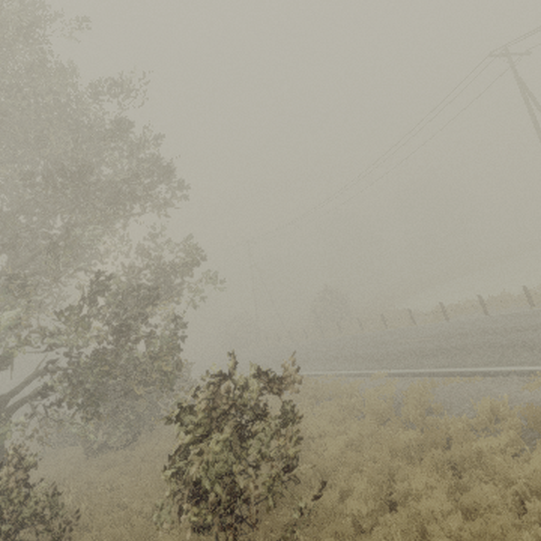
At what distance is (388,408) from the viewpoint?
13381 mm

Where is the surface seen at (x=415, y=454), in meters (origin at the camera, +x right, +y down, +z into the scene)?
(2.96, 3.70, 10.33)

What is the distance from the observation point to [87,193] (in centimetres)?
1526

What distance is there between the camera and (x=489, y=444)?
884 cm

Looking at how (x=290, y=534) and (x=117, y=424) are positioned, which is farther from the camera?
(x=117, y=424)

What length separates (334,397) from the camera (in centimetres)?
1698

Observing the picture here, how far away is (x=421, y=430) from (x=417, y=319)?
1968cm

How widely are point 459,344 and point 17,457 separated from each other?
1427 cm

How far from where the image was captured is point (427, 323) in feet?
89.6

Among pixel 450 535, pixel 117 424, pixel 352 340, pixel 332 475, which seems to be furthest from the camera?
pixel 352 340

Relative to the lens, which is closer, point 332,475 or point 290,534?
point 290,534

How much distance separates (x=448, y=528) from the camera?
6.98m

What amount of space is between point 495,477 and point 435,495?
1.01m

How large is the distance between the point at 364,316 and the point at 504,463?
33.8 m

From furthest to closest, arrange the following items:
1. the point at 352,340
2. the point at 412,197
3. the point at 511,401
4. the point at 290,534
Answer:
the point at 412,197, the point at 352,340, the point at 511,401, the point at 290,534

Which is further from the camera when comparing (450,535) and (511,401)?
(511,401)

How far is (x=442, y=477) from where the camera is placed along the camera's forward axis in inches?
342

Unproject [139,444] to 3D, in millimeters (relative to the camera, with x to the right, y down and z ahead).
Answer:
(-5198, 6743, 19675)

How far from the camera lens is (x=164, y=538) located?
30.1 ft

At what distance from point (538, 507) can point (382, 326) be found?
83.3ft

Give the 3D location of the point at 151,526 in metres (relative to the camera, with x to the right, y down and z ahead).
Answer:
(-2.62, 5.54, 11.11)
